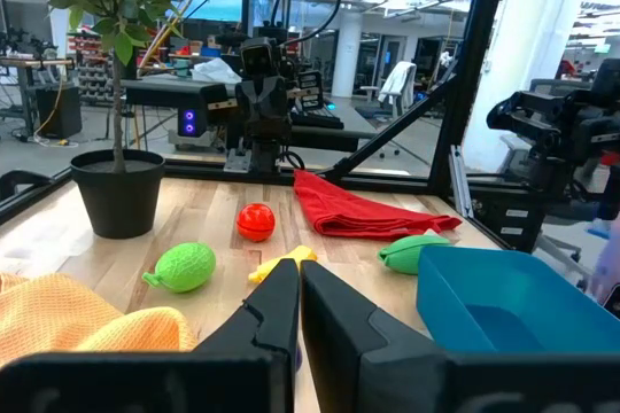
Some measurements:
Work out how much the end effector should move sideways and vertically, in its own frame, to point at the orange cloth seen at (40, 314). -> Left 20.0 centimetres / down 13.4 centimetres.
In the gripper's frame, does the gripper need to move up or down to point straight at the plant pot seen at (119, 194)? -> Down.
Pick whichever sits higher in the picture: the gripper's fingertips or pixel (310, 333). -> The gripper's fingertips.
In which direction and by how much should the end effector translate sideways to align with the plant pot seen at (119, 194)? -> Left 19.7 centimetres.
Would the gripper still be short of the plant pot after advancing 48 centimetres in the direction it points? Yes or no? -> No.
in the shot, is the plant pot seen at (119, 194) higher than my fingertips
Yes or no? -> Yes.
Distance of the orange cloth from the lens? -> 31.1 centimetres.
